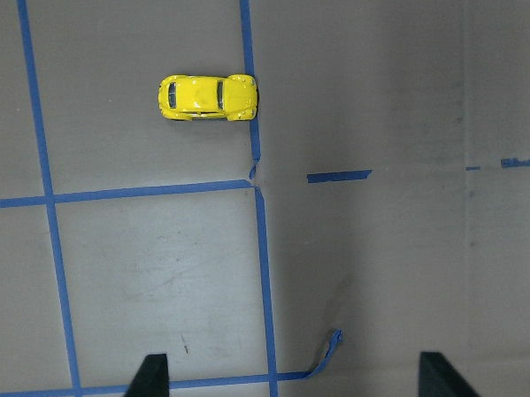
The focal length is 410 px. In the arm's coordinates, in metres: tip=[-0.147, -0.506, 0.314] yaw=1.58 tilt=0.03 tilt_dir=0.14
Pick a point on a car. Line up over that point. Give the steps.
Car: pixel (196, 97)
Spot straight below the gripper: (273, 221)
Error right in the image ≈ -0.080 m
Error up in the image ≈ 0.137 m
Image right, in the arm's axes = (cos(yaw), sin(yaw)) = (cos(1.58), sin(1.58)) = (-0.009, 1.000)
Image up, in the arm's axes = (-sin(yaw), cos(yaw)) = (-1.000, -0.009)
Move = error right × image right + error up × image up = -0.080 × (-0.009, 1.000) + 0.137 × (-1.000, -0.009) = (-0.136, -0.081) m
New position = tip + move = (-0.147, -0.506) + (-0.136, -0.081) = (-0.283, -0.587) m
Length of the move = √((-0.136)² + (-0.081)²) = 0.158 m
Lined up to begin with (within 0.02 m)? 0.158 ≥ 0.02, so no
